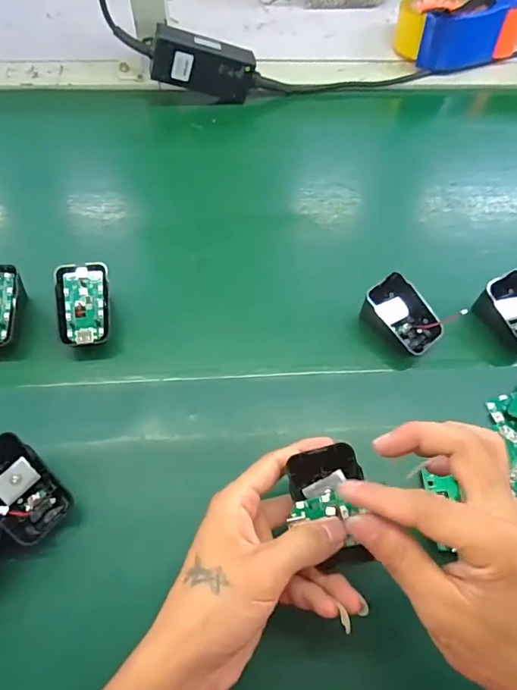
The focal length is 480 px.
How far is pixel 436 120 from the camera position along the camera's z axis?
677mm

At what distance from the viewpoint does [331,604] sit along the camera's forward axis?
0.259 meters

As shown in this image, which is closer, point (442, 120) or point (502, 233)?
point (502, 233)

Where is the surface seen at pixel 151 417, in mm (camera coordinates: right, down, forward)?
(-83, 57, 372)

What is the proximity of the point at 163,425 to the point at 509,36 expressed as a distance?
0.644 meters

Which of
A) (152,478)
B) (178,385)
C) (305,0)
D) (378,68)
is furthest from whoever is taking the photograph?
(305,0)

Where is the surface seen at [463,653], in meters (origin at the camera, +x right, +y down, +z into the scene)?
(0.098, 0.148, 0.228)

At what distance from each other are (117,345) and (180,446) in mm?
124

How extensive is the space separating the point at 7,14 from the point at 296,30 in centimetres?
41.1

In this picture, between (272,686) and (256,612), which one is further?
(272,686)

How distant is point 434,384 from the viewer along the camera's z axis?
1.330 ft

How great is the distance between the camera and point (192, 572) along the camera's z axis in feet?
0.837

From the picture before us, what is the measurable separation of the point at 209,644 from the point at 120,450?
0.521 feet

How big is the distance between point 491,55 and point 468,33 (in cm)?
4.8

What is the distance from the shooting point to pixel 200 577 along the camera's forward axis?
0.250 meters

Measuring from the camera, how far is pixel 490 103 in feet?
2.233

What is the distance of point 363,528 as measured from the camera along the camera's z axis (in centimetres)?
24.9

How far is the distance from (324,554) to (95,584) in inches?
6.71

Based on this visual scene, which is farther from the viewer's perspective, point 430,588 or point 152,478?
point 152,478

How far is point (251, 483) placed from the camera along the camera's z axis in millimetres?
289

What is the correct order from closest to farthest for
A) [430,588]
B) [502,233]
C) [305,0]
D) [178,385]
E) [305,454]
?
[430,588], [305,454], [178,385], [502,233], [305,0]

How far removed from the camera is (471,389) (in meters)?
0.400

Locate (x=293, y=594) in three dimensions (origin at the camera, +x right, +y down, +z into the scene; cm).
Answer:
(2.1, 14.6, 27.9)
